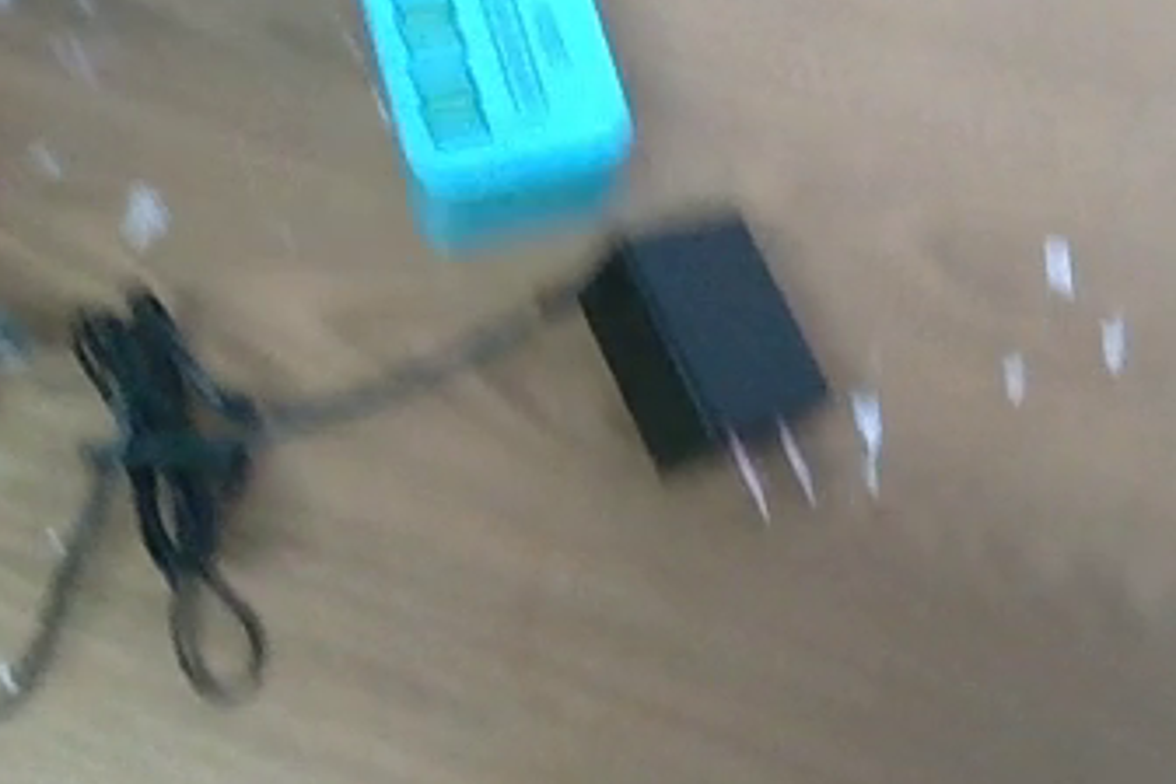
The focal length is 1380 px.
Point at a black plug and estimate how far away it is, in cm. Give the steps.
Pixel: (694, 323)
Edges: (631, 409), (797, 326)
Apparent size = √((797 - 631)² + (409 - 326)²) = 186 px
Actual size ≈ 3.9 cm
Depth = focal length × actual size / apparent size = 1380 × 3.9 / 186 = 28.9 cm
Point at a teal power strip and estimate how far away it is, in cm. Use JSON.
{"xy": [505, 99], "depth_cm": 29.1}
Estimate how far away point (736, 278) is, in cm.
28.5
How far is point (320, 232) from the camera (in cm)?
31.0
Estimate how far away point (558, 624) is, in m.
0.290
